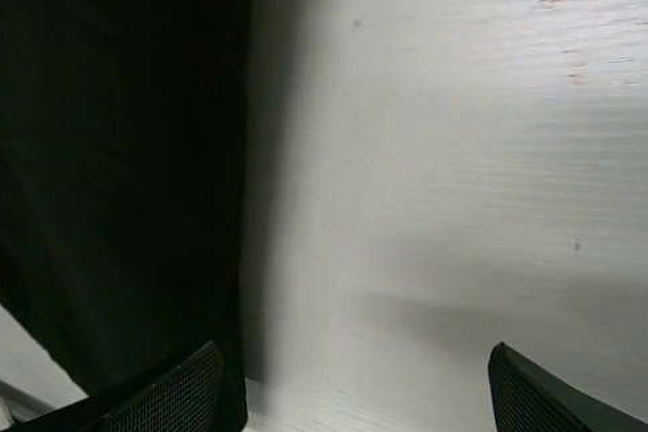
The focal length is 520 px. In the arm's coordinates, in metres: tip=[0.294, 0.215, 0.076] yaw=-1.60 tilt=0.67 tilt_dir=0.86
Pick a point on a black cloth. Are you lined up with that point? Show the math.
Black cloth: at (95, 168)
Going straight down, the gripper lands at: (448, 272)
Gap right in the picture ≈ -0.130 m
Gap up in the picture ≈ 0.033 m
Picture right, in the arm's axes = (cos(yaw), sin(yaw)) = (cos(-1.60), sin(-1.60)) = (-0.029, -1.000)
Picture up, in the arm's axes = (-sin(yaw), cos(yaw)) = (1.000, -0.029)
Move = gap right × picture right + gap up × picture up = -0.130 × (-0.029, -1.000) + 0.033 × (1.000, -0.029) = (0.037, 0.129) m
Goal = tip + move = (0.294, 0.215) + (0.037, 0.129) = (0.331, 0.344) m
Length of the move = √(0.037² + 0.129²) = 0.134 m
Lined up (within 0.02 m)? 0.134 ≥ 0.02, so no
